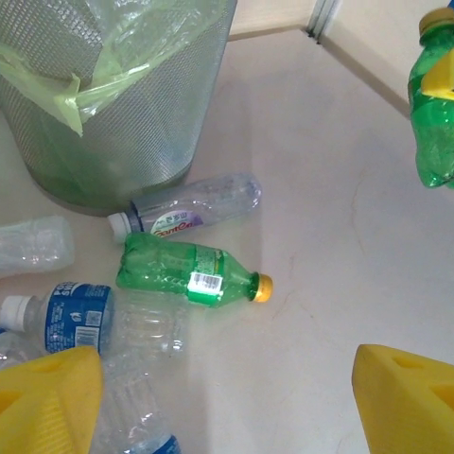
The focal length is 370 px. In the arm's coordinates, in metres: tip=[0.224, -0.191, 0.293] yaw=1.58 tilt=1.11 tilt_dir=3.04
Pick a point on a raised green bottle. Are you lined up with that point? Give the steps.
Raised green bottle: at (449, 123)
Going straight down, the gripper lands: below the image
Offset right in the image ≈ 0.203 m
Offset up in the image ≈ 0.224 m
Image right, in the arm's axes = (cos(yaw), sin(yaw)) = (cos(1.58), sin(1.58)) = (-0.009, 1.000)
Image up, in the arm's axes = (-sin(yaw), cos(yaw)) = (-1.000, -0.009)
Move = offset right × image right + offset up × image up = 0.203 × (-0.009, 1.000) + 0.224 × (-1.000, -0.009) = (-0.226, 0.201) m
New position = tip + move = (0.224, -0.191) + (-0.226, 0.201) = (-0.002, 0.010) m
Distance to move = √((-0.226)² + 0.201²) = 0.302 m
Lined up (within 0.02 m)? 0.302 ≥ 0.02, so no
